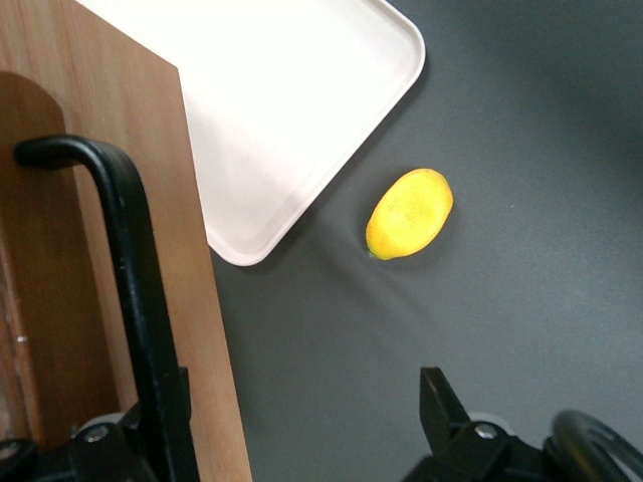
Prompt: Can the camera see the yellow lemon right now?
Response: Yep

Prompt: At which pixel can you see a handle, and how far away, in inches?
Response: column 132, row 272, 4.2 in

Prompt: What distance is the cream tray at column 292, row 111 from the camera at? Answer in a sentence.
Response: Its depth is about 14.1 in.

